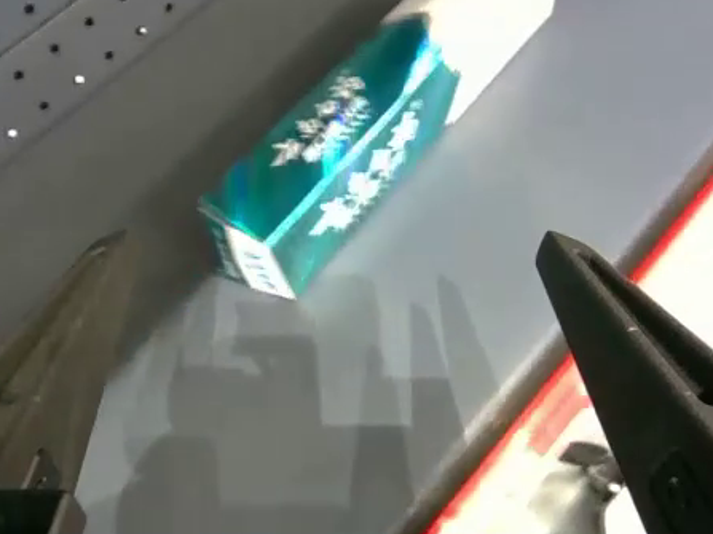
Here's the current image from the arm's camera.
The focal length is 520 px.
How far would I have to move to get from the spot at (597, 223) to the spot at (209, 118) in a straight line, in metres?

approx. 0.215 m

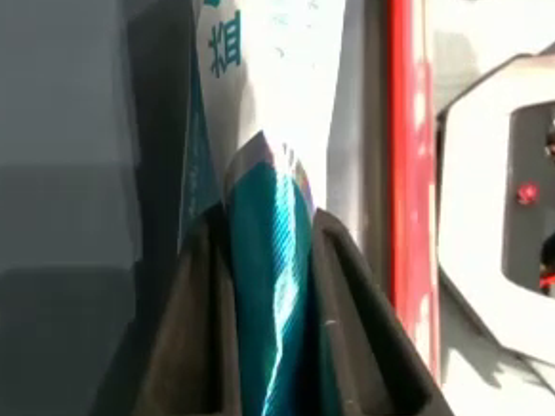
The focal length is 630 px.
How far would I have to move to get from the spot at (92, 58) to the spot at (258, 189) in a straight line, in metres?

approx. 0.130 m

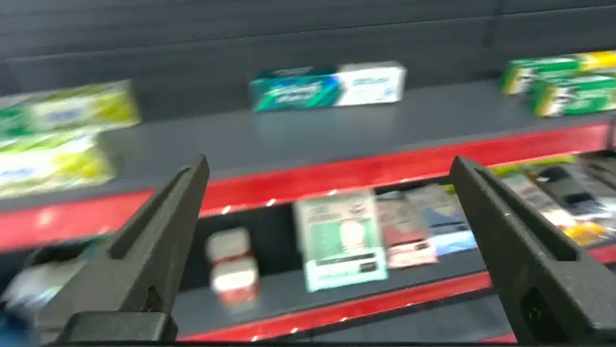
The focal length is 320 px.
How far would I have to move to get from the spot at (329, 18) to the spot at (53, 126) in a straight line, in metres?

approx. 0.468 m

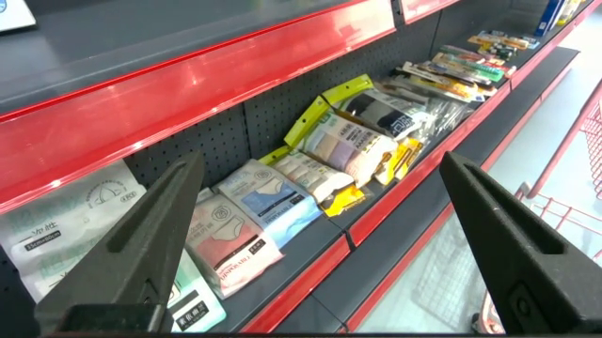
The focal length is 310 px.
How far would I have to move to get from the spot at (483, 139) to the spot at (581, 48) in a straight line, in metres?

approx. 1.777 m

